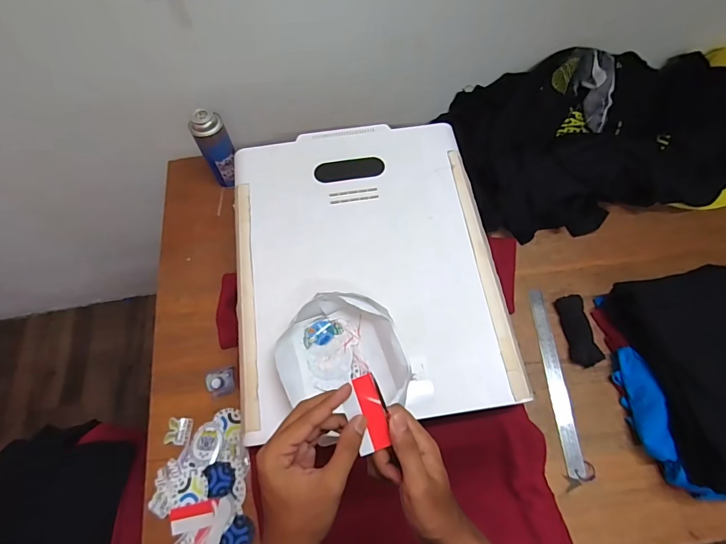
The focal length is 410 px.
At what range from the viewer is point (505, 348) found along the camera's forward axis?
0.582 meters

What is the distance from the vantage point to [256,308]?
61.1cm

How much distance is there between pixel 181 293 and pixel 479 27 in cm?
79.9

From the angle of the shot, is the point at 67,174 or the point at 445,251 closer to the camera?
the point at 445,251

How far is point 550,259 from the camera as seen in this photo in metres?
0.799

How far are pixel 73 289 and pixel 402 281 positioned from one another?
5.173 feet

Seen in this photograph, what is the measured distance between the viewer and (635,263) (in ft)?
2.672

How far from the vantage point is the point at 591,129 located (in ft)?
2.750

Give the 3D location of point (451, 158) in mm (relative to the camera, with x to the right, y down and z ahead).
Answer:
(155, -199, 714)

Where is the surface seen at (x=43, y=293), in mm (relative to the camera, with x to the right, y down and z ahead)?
(-1258, 86, 1600)

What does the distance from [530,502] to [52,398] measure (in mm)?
1638

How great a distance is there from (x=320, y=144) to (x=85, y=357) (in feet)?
4.619

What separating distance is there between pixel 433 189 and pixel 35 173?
4.653 ft

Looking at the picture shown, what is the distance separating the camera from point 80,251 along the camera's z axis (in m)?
1.562

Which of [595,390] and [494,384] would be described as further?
[595,390]

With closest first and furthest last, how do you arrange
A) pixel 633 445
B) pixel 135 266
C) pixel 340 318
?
pixel 340 318 < pixel 633 445 < pixel 135 266

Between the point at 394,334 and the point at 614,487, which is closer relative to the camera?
the point at 394,334

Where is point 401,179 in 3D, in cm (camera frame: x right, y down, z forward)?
(6.6, -15.8, 69.6)

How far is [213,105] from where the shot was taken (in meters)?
0.814

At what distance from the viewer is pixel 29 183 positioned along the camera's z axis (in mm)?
1378

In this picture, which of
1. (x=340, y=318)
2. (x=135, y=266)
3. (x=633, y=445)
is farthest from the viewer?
(x=135, y=266)

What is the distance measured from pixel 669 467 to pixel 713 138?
0.647 metres

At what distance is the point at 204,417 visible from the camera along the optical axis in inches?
27.46
